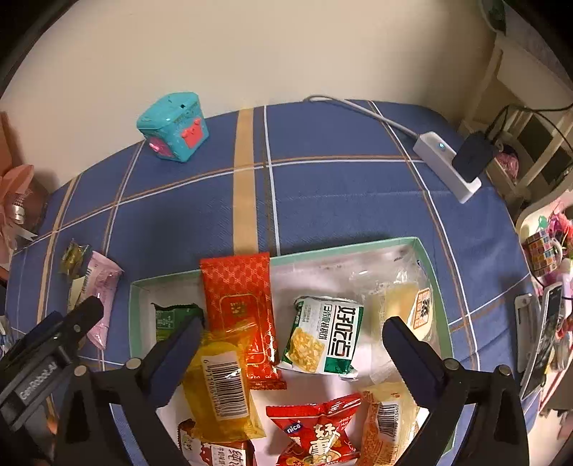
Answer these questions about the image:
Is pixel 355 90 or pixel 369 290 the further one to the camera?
pixel 355 90

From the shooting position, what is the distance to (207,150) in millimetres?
283

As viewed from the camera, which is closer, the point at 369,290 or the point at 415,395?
the point at 415,395

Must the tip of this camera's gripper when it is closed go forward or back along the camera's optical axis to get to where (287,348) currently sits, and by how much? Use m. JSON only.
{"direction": "forward", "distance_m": 0.035}

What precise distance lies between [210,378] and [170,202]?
22.0 centimetres

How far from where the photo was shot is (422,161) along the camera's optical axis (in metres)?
0.267

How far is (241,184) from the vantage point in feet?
0.821

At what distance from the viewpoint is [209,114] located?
1.042 feet

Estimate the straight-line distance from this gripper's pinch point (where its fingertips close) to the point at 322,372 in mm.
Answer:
62

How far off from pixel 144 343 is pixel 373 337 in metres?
0.217

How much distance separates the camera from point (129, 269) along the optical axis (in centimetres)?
21.6

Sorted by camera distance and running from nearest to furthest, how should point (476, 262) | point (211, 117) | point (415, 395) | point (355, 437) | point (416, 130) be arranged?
1. point (415, 395)
2. point (355, 437)
3. point (476, 262)
4. point (416, 130)
5. point (211, 117)

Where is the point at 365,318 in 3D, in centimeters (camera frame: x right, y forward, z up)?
(6.1, 16.7, -5.4)

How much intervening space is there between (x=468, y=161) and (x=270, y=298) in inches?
11.59

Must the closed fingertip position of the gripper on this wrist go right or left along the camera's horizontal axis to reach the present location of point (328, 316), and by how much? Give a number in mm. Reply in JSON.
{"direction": "right", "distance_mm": 29}

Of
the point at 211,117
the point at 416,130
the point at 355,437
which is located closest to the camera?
the point at 355,437

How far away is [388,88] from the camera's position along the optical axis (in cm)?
30.2

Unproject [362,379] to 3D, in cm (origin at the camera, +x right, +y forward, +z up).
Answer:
(6.5, 16.8, -11.5)

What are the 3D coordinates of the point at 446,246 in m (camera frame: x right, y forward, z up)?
(0.186, 0.215, 0.007)

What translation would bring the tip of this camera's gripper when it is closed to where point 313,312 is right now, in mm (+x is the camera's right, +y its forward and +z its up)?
(17, 40, -11)

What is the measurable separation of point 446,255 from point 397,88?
33.2 centimetres

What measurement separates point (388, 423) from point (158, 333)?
21.0 centimetres

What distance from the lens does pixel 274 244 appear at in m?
0.221

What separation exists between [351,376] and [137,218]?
1.001ft

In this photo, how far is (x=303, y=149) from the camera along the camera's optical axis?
0.271m

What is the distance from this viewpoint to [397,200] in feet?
0.782
